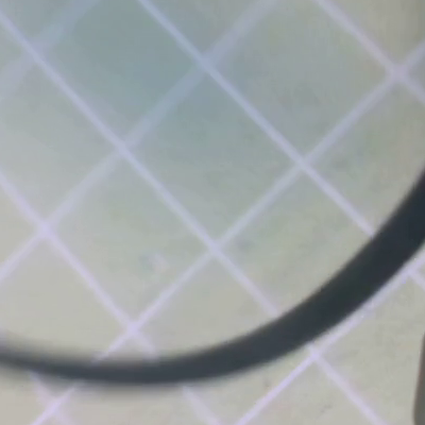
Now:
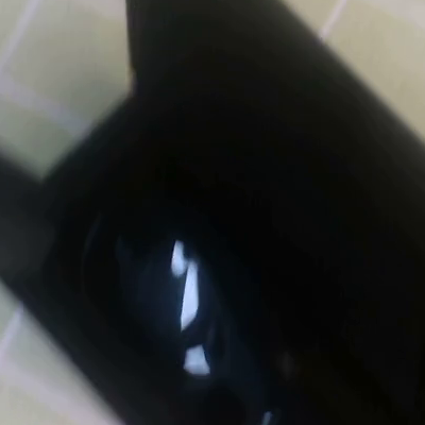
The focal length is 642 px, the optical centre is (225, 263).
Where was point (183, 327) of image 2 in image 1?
out of view
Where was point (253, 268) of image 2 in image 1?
out of view
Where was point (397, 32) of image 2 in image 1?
out of view
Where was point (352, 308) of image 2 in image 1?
out of view
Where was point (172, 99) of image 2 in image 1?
out of view
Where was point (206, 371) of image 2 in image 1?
out of view
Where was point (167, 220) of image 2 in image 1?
out of view
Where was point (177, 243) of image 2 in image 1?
out of view
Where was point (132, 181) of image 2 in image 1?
out of view
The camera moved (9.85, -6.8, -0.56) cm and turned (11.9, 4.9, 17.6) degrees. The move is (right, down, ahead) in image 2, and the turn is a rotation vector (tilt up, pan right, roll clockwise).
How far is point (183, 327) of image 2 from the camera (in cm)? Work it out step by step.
Match in image 1: out of view, so can't triangulate
Depth ≈ 20.8 cm
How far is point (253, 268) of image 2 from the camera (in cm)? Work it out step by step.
Match in image 1: out of view, so can't triangulate
Depth ≈ 21.0 cm
